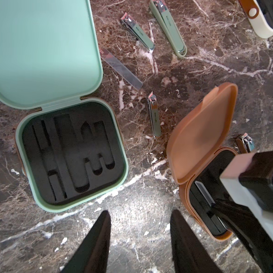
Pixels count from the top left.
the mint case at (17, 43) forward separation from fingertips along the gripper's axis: 0.094 m
